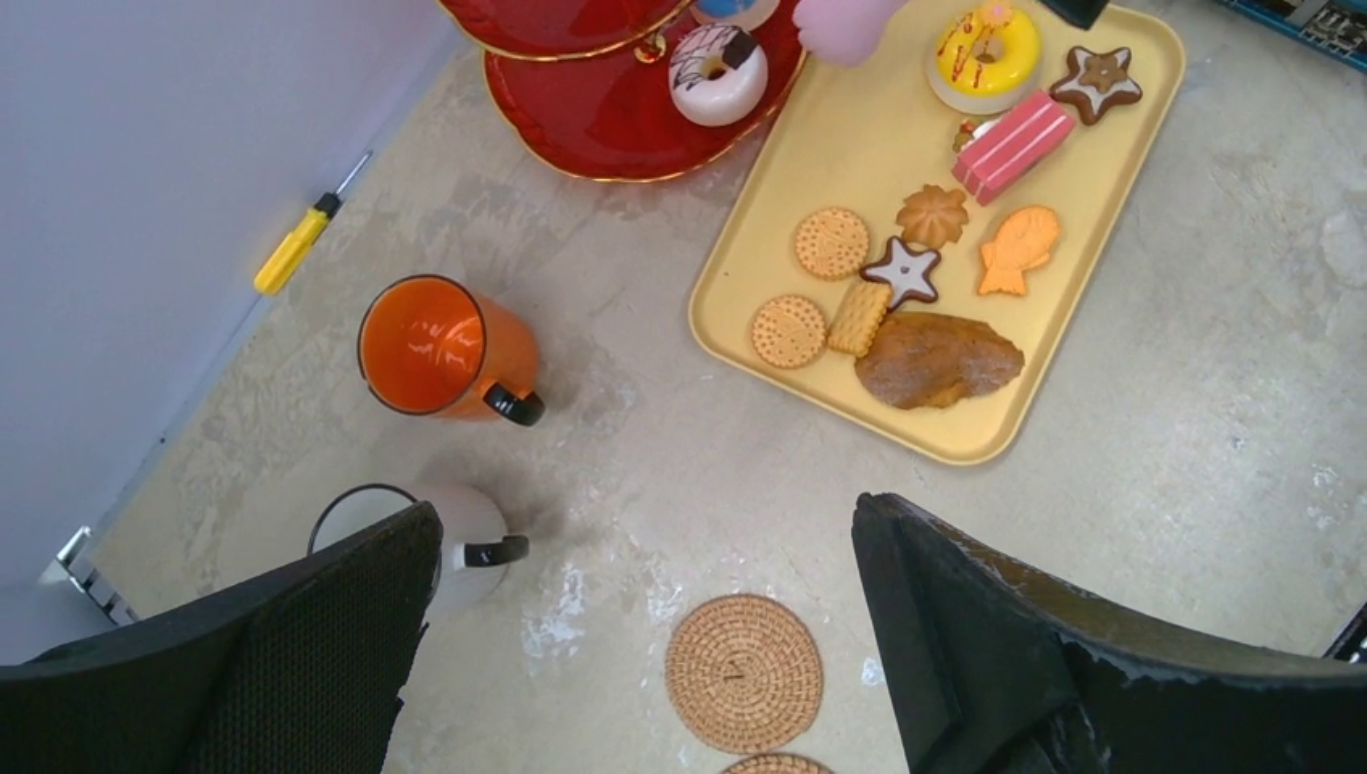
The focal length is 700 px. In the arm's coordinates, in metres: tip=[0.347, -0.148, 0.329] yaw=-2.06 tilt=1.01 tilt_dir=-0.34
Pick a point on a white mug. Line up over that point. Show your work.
White mug: at (481, 549)
Spot straight below the gripper: (788, 509)
Gap right in the picture: about -0.168 m
Gap up in the picture: about -0.024 m
Picture right, in the arm's axes = (cos(yaw), sin(yaw)) = (cos(-2.06), sin(-2.06)) = (-0.470, -0.883)
Picture up, in the arm's axes = (-sin(yaw), cos(yaw)) = (0.883, -0.470)
Move = gap right * picture right + gap up * picture up = -0.168 * (-0.470, -0.883) + (-0.024) * (0.883, -0.470) = (0.058, 0.160) m
New position = tip + move = (0.347, -0.148) + (0.058, 0.160) = (0.405, 0.012) m
Length of the move = sqrt(0.058^2 + 0.160^2) = 0.170 m
Lined up before the move (within 0.02 m)? 0.170 >= 0.02, so no
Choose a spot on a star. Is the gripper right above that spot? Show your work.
Star: at (898, 270)
Spot straight below the gripper: (788, 509)
Gap right in the picture: about 0.073 m
Gap up in the picture: about 0.151 m
Picture right, in the arm's axes = (cos(yaw), sin(yaw)) = (cos(-2.06), sin(-2.06)) = (-0.470, -0.883)
Picture up, in the arm's axes = (-sin(yaw), cos(yaw)) = (0.883, -0.470)
Move = gap right * picture right + gap up * picture up = 0.073 * (-0.470, -0.883) + 0.151 * (0.883, -0.470) = (0.099, -0.135) m
New position = tip + move = (0.347, -0.148) + (0.099, -0.135) = (0.446, -0.283) m
Length of the move = sqrt(0.099^2 + (-0.135)^2) = 0.167 m
Lined up (within 0.02 m)? 0.167 >= 0.02, so no
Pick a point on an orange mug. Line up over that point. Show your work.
Orange mug: at (444, 345)
Spot straight below the gripper: (788, 509)
Gap right in the picture: about -0.239 m
Gap up in the picture: about 0.112 m
Picture right, in the arm's axes = (cos(yaw), sin(yaw)) = (cos(-2.06), sin(-2.06)) = (-0.470, -0.883)
Picture up, in the arm's axes = (-sin(yaw), cos(yaw)) = (0.883, -0.470)
Move = gap right * picture right + gap up * picture up = -0.239 * (-0.470, -0.883) + 0.112 * (0.883, -0.470) = (0.211, 0.158) m
New position = tip + move = (0.347, -0.148) + (0.211, 0.158) = (0.558, 0.010) m
Length of the move = sqrt(0.211^2 + 0.158^2) = 0.264 m
Lined up before the move (within 0.02 m)? 0.264 >= 0.02, so no
